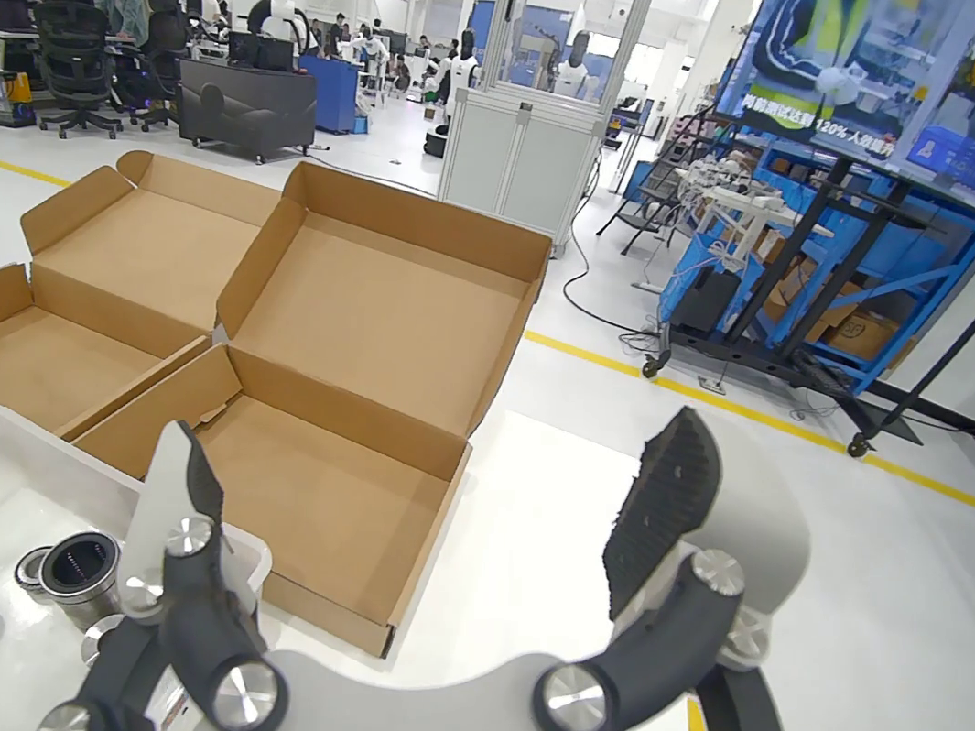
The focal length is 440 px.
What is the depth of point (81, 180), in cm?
59.7
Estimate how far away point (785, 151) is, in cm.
246.6
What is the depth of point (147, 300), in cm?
54.7
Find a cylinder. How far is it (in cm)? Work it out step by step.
Position in the image: (76, 575)
Opposite edges: (66, 539), (105, 616)
Size in the image = √((105 - 66)² + (616 - 539)²) = 86 px
Actual size ≈ 6.4 cm
Depth = focal length × actual size / size in the image = 440 × 6.4 / 86 = 32.7 cm
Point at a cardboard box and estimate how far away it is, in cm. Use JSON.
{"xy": [373, 310], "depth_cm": 51.4}
